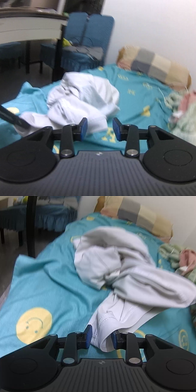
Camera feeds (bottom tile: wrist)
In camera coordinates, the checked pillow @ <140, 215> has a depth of seventy-two centimetres.
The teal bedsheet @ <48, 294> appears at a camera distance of twenty-three centimetres.
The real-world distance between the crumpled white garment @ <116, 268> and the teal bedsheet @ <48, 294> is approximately sixteen centimetres.
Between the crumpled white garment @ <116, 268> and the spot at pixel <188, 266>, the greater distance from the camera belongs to the spot at pixel <188, 266>.
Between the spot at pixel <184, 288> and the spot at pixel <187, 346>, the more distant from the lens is the spot at pixel <187, 346>.
